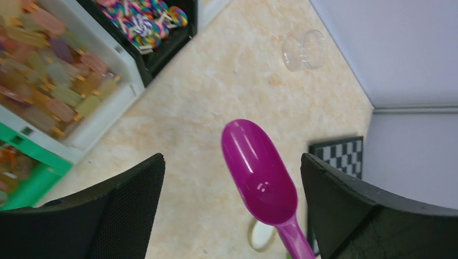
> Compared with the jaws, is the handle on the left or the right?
Right.
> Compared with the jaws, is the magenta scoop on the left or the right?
Right.
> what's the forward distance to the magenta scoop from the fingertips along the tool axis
About 38 mm.
